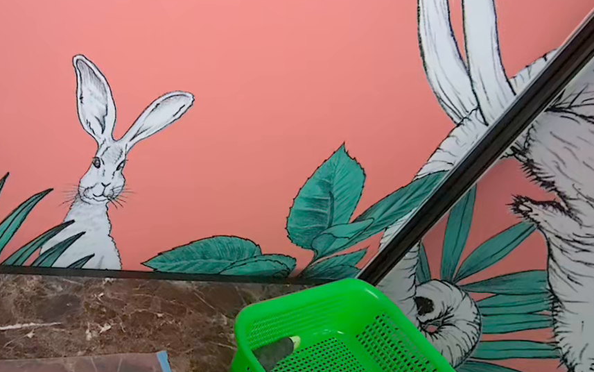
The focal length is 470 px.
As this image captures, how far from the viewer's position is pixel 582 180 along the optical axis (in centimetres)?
90.7

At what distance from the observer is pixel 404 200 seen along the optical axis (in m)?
1.017

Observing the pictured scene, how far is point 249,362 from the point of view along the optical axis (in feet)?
1.840

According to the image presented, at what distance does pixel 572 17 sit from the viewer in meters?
0.912

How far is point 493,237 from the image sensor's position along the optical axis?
98.1cm

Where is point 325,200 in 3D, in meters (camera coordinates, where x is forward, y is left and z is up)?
(0.892, -0.041, -0.028)

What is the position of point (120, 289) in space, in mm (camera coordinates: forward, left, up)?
(649, 261, -144)

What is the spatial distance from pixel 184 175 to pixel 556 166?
24.58 inches

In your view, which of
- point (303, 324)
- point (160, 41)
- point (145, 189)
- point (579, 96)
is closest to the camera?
point (160, 41)

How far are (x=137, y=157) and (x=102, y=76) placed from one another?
124 millimetres

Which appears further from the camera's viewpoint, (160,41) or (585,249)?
(585,249)

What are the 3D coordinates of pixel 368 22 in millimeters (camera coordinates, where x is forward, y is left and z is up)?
(696, -80, 196)

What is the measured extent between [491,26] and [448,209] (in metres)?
0.343

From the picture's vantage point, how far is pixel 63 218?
60.1 centimetres

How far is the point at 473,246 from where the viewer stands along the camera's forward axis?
1002 mm

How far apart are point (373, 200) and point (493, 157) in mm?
216

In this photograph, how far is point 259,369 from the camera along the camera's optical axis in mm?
557

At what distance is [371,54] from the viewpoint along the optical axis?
733 mm

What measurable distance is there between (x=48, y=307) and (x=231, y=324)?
294 mm

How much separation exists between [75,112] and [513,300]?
79.4 centimetres

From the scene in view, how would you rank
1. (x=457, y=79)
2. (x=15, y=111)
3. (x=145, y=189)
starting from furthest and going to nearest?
1. (x=457, y=79)
2. (x=145, y=189)
3. (x=15, y=111)

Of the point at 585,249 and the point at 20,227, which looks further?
the point at 585,249

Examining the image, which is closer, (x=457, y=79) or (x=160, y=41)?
(x=160, y=41)
